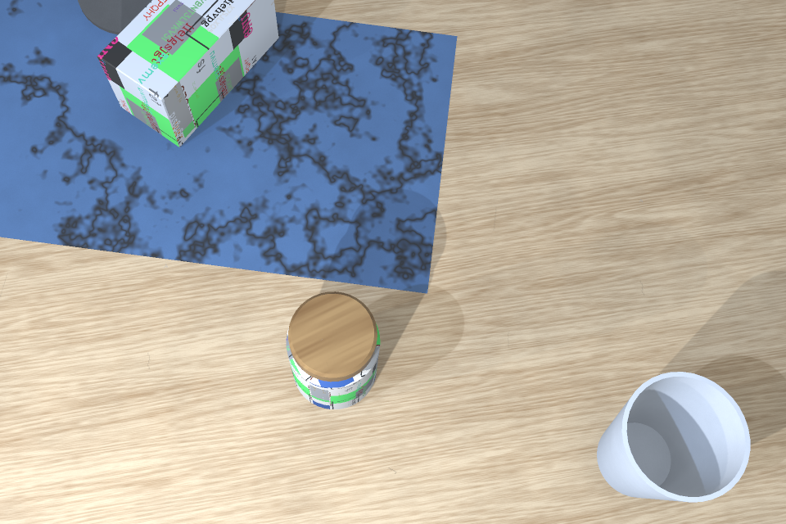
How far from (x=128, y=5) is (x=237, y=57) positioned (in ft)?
0.389

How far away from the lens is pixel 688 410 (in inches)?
23.07

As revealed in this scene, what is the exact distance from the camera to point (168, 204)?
2.229 ft

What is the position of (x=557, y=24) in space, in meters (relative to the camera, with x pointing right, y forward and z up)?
(0.139, 0.752, 0.200)

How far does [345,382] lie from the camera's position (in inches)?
21.94

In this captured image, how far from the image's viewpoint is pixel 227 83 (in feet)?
2.299

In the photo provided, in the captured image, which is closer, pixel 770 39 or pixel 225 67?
pixel 225 67

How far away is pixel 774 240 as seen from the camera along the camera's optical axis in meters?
0.694

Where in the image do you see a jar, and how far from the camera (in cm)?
[333,350], 54.5 cm

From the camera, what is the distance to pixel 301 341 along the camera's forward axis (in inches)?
21.50

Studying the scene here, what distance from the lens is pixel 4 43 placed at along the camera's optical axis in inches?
28.36

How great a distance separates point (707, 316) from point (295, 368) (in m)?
0.319

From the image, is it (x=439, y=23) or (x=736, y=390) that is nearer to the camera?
(x=736, y=390)

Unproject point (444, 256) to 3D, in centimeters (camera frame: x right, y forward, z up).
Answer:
(3.9, 67.6, 0.4)

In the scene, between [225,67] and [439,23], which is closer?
[225,67]

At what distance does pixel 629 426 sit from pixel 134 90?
431 millimetres

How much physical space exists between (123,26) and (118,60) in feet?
0.345

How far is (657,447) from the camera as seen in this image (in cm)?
63.0
